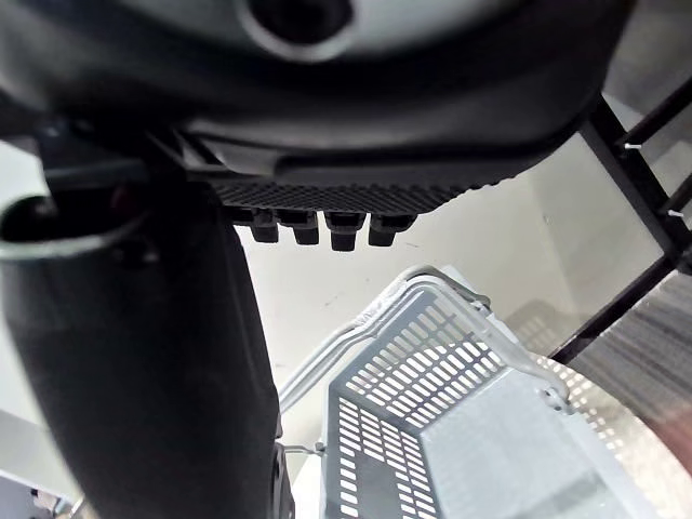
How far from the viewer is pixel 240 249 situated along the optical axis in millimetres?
69

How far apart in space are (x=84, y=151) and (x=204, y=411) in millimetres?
44

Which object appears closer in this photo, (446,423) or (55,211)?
(55,211)

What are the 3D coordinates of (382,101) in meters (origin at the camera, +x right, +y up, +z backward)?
(0.004, 0.024, -0.048)

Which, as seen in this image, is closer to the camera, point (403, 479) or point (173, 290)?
point (173, 290)

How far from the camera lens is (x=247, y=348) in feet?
0.218

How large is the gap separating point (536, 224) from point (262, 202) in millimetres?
608

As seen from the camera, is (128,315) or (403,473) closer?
(128,315)

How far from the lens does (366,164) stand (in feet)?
0.186

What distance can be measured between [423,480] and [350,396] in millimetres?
138

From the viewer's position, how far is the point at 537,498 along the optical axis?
347 mm

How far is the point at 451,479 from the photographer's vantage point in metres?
0.424

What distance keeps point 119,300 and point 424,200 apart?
0.201 ft

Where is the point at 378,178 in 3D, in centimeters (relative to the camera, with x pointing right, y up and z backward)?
(0.5, 1.6, -6.1)

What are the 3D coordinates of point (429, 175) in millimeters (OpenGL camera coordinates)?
(14, 16, -60)

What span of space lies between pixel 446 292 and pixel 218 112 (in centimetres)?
26.1

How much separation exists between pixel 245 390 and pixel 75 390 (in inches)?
1.10

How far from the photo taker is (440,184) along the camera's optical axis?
0.211ft

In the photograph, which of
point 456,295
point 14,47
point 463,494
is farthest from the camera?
point 463,494

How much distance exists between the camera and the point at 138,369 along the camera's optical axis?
0.159 ft

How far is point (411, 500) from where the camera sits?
0.387 m

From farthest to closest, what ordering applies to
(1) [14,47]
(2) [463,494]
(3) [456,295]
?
(2) [463,494] → (3) [456,295] → (1) [14,47]

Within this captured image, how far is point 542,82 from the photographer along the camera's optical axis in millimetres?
47
